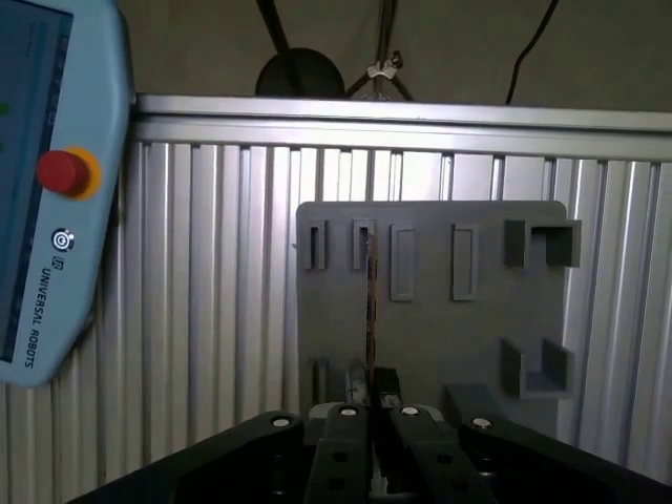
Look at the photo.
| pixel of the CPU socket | Not in frame |
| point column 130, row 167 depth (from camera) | 33.0 cm |
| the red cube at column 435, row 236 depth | Not in view |
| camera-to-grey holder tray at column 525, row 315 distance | 32.2 cm |
